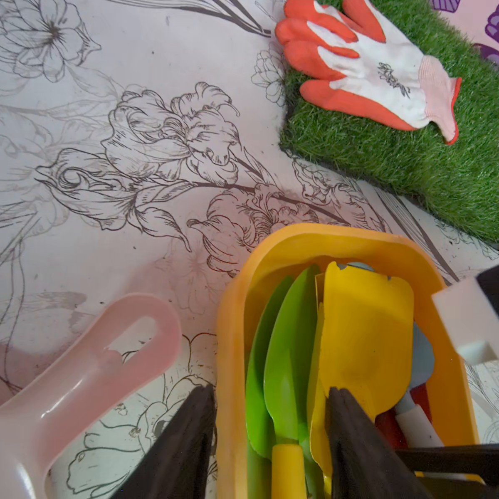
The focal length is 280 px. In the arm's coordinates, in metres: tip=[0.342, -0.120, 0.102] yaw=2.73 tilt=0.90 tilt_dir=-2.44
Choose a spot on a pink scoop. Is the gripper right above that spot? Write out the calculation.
Pink scoop: pixel (69, 379)
Where the gripper would land: (204, 376)
Offset right in the image ≈ -0.065 m
Offset up in the image ≈ 0.004 m
Image right, in the arm's axes = (cos(yaw), sin(yaw)) = (cos(2.73), sin(2.73)) = (-0.916, 0.400)
Image up, in the arm's axes = (-sin(yaw), cos(yaw)) = (-0.400, -0.916)
Move = offset right × image right + offset up × image up = -0.065 × (-0.916, 0.400) + 0.004 × (-0.400, -0.916) = (0.058, -0.030) m
Goal = tip + move = (0.342, -0.120) + (0.058, -0.030) = (0.400, -0.150) m
Distance to move = √(0.058² + (-0.030)²) = 0.065 m
Lined up (within 0.02 m)? 0.065 ≥ 0.02, so no
